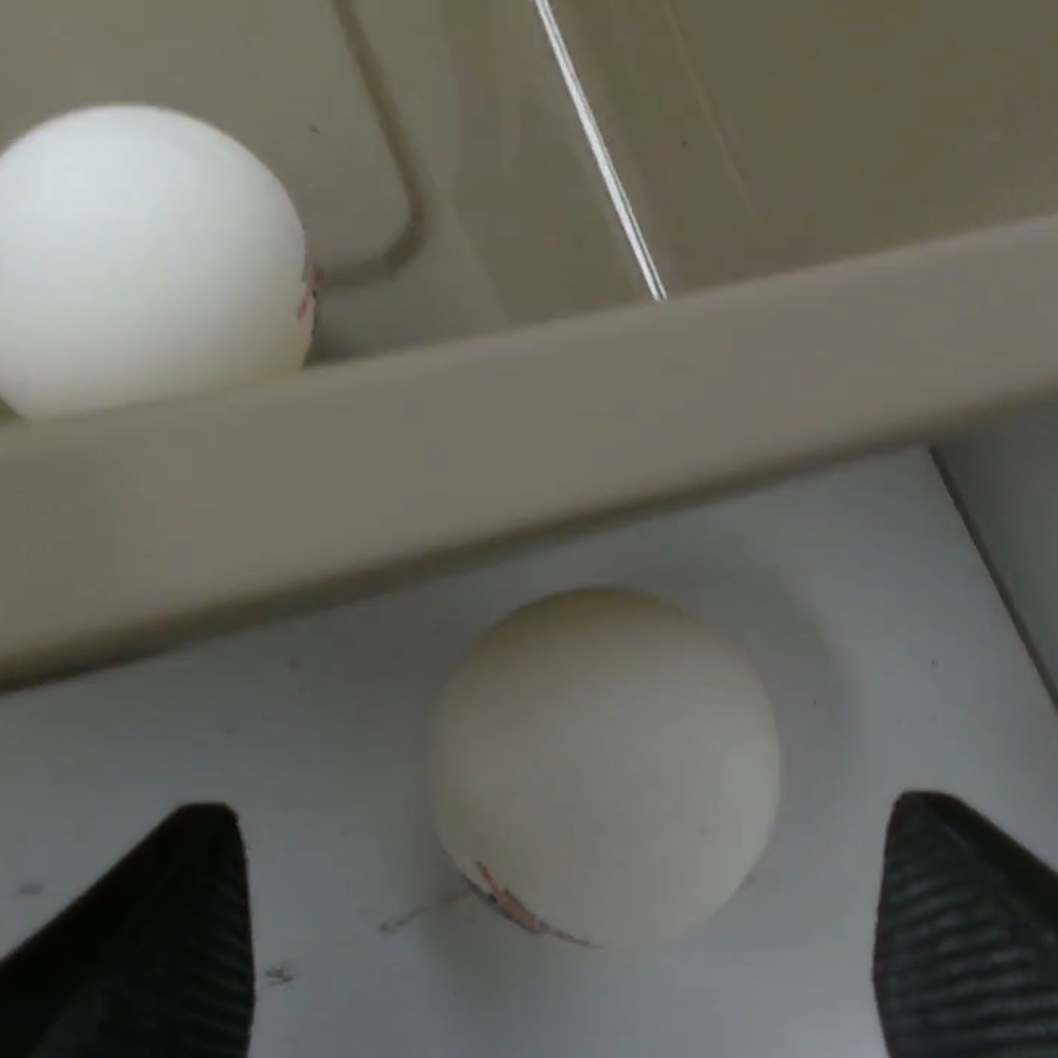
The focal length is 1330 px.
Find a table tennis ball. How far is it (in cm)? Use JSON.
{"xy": [604, 725], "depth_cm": 13.5}
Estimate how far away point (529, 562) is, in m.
0.180
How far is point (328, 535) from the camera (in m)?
0.076
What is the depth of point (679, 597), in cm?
18.7
